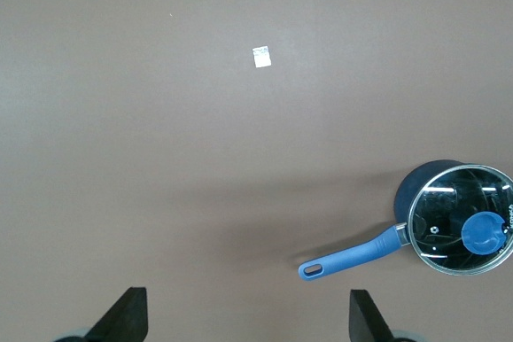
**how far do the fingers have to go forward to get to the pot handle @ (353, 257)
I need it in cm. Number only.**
33.0

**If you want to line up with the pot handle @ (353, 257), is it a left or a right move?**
right

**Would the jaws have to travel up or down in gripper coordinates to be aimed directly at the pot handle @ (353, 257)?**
down

